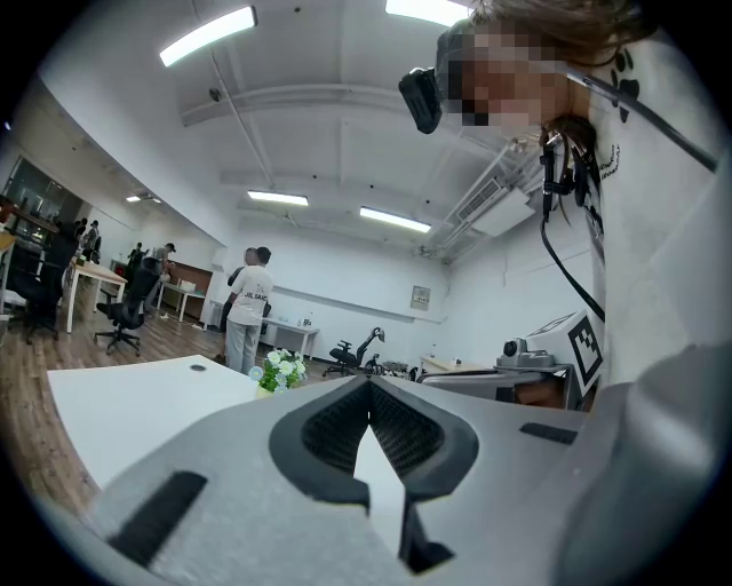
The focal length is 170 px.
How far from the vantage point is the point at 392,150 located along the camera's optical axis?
2174mm

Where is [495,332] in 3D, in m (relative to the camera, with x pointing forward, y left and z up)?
(2.375, -2.097, -0.673)

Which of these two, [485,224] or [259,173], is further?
[259,173]

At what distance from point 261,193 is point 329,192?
1.350 m

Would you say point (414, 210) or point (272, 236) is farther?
point (272, 236)

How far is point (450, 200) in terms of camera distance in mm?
2822

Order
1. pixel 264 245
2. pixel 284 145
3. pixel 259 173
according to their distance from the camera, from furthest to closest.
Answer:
pixel 264 245 → pixel 259 173 → pixel 284 145

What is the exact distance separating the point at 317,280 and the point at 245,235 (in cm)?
261.8

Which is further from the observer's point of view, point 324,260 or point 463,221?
point 324,260

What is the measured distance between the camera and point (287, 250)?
4.214m

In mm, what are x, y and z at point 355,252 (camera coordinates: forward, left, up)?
(4311, 282, 985)

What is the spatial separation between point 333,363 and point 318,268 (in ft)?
7.728

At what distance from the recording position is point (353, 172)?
2718 mm

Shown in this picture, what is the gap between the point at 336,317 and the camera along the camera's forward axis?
4.092 meters

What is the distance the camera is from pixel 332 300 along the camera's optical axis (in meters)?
4.143

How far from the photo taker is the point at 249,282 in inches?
67.38

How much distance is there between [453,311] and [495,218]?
2.247 meters

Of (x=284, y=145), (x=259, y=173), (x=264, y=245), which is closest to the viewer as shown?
(x=284, y=145)

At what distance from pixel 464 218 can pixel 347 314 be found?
124.88 inches

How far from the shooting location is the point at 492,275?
2780mm

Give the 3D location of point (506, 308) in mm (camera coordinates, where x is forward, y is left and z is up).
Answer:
(2289, -2212, -276)

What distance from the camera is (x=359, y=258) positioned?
4295 millimetres

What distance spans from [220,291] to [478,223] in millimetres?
6102
